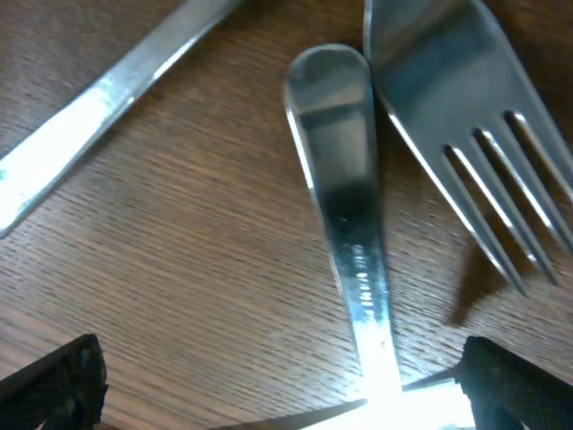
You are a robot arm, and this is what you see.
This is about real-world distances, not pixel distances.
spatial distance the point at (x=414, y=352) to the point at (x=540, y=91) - 74 millimeters.
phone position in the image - Phone not found.
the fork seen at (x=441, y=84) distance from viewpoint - 84 millimeters.
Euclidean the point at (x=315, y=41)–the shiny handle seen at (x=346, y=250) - 51 millimeters.
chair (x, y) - Not in frame.
